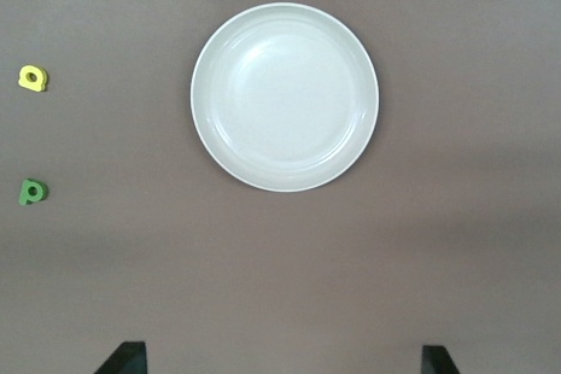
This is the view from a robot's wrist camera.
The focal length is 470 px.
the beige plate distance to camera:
20.1 in
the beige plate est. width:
7.8 in
